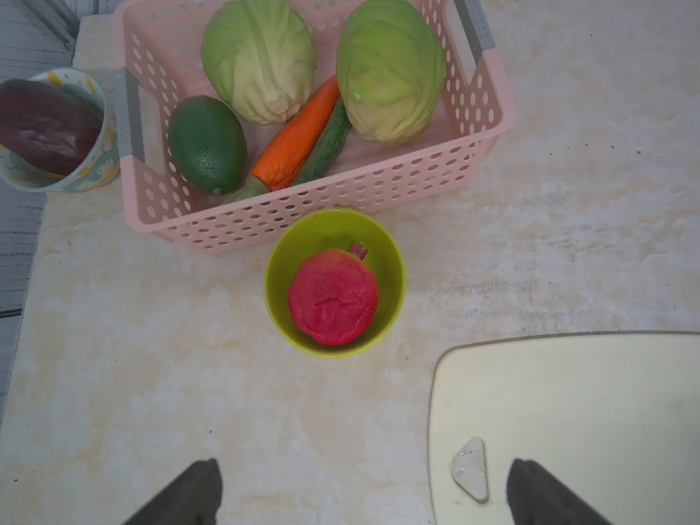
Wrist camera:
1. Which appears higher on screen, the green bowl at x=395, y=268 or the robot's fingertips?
The green bowl at x=395, y=268 is higher in the image.
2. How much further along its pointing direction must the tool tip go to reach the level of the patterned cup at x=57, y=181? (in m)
Looking down the gripper's axis, the fingertips are behind the patterned cup at x=57, y=181 by 0.246 metres.
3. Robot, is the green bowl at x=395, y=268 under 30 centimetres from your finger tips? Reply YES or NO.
YES
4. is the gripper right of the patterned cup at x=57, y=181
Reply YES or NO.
YES
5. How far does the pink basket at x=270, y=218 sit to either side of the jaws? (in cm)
Taken left-right from the claw, the pink basket at x=270, y=218 is located 6.8 centimetres to the left.
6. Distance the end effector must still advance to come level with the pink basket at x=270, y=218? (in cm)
The forward distance from the fingertips along the approach axis to the pink basket at x=270, y=218 is 19.5 centimetres.
